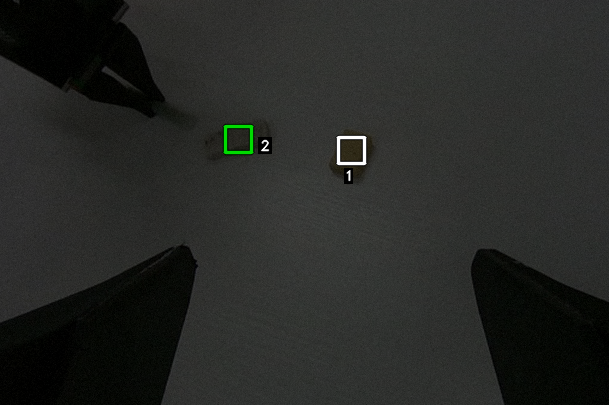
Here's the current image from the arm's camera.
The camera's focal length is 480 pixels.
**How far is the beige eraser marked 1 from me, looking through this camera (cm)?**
35cm.

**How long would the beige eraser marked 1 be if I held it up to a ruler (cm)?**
4cm.

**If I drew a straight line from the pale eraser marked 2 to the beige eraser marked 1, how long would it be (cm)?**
9cm.

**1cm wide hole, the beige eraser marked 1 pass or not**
No.

